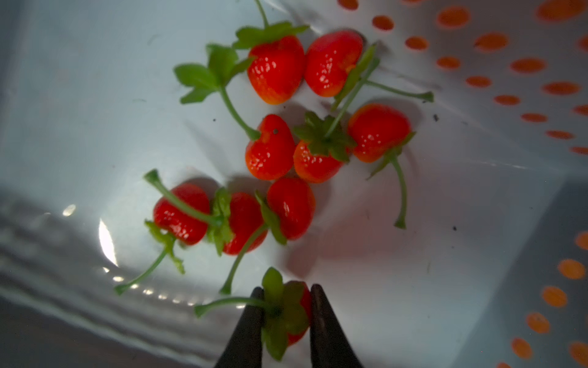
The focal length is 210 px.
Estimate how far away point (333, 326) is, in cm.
7.0
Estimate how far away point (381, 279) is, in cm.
11.6
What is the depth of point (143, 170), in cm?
10.0
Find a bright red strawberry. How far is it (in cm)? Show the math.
Position in the image: (270, 151)
Edges: (257, 177), (287, 125)
Apparent span = sqrt((287 - 257)^2 + (177 - 125)^2) = 60 px
Physical span: about 2.5 cm
Distance = focal length * physical span / apparent span = 210 * 2.5 / 60 = 8.8 cm
